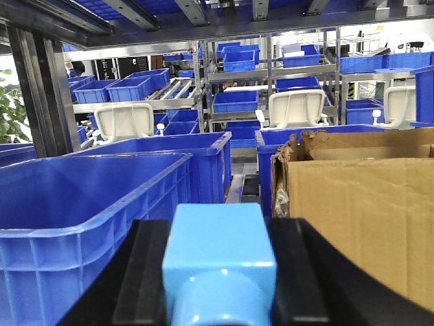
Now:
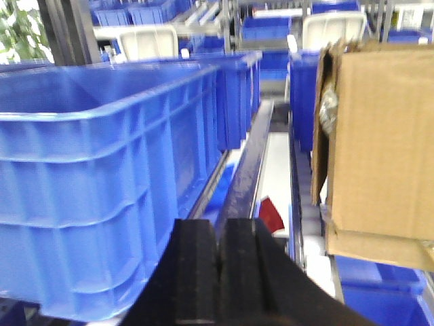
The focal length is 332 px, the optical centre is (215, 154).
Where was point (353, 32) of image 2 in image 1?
[314, 106]
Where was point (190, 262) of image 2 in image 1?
on the gripper
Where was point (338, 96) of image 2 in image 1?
[288, 195]
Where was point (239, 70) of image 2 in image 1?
[210, 155]
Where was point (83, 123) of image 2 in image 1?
[75, 236]
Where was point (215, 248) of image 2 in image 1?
on the gripper
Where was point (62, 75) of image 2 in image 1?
[44, 165]
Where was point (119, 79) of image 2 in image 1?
[100, 167]
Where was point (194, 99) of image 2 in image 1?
[170, 190]
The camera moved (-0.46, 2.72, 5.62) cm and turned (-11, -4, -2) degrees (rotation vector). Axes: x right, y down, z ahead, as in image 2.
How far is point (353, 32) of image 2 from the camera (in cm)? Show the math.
Match in image 1: (314, 106)
Lens distortion: small
Corrected for the turn = (314, 106) rotated by (11, 4, 2) degrees = (348, 40)
Disparity in y = 40 - 32 = 8 px, too small to triangulate
Depth ≈ 201.4 cm
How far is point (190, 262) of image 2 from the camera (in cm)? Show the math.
Match in image 1: it moves with the camera, so can't triangulate
Depth ≈ 8.9 cm
